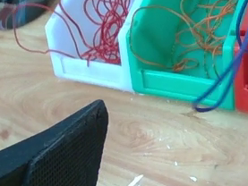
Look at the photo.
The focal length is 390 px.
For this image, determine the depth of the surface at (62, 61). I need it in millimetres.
490
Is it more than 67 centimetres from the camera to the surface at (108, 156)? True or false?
false
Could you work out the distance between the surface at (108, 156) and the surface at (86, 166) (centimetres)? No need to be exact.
33
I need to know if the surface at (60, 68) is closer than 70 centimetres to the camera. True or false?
true
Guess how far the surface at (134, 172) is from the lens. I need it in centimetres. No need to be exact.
42
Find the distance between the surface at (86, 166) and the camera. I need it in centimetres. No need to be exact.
13
